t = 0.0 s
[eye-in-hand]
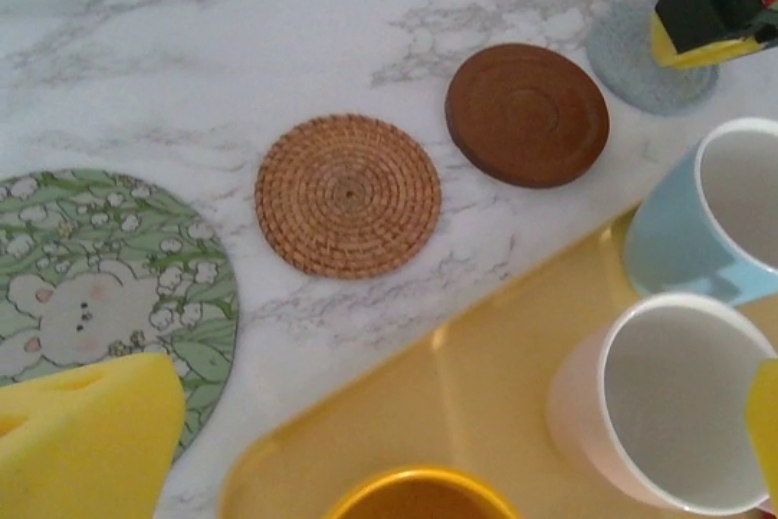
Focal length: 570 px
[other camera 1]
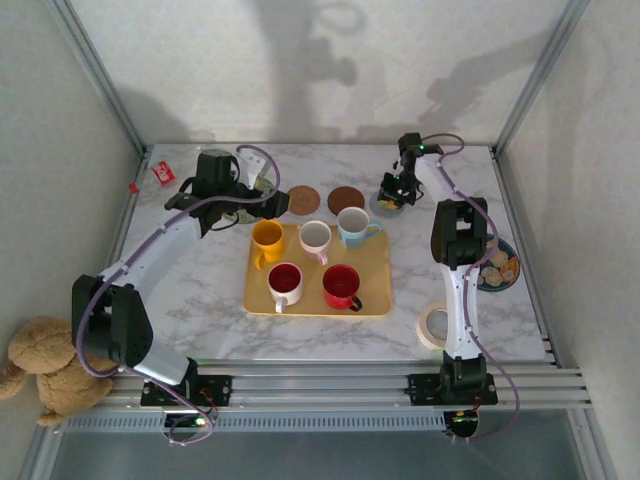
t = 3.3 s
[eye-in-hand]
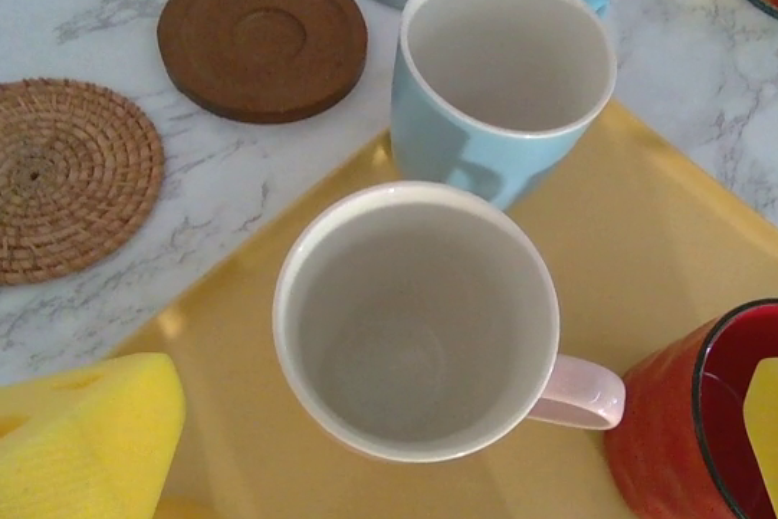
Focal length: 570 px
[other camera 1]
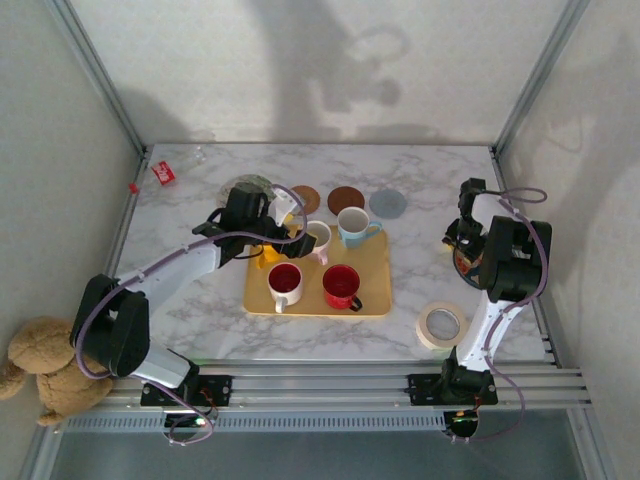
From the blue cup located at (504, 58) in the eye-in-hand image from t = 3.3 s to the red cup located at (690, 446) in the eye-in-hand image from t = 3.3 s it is 174 mm.
